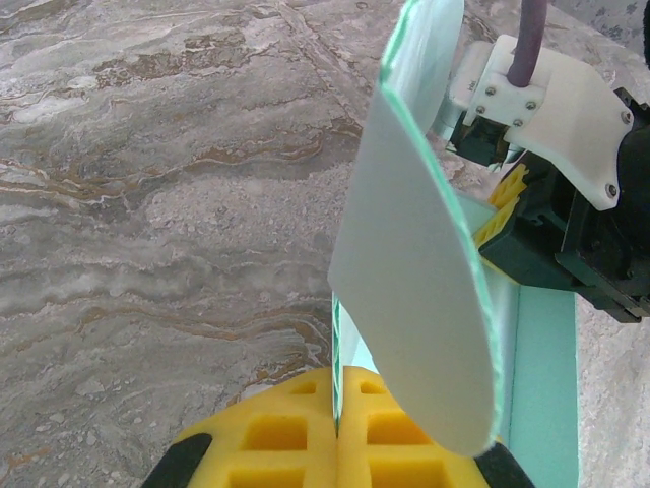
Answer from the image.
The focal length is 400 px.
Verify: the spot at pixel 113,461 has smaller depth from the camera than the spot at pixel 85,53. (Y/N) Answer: Y
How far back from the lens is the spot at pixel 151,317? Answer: 197 mm or so.
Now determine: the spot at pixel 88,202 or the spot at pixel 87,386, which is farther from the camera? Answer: The spot at pixel 88,202 is the more distant one.
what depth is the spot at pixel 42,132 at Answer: Maybe 235 mm.
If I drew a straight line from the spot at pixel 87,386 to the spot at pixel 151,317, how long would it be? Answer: They're about 40 mm apart.
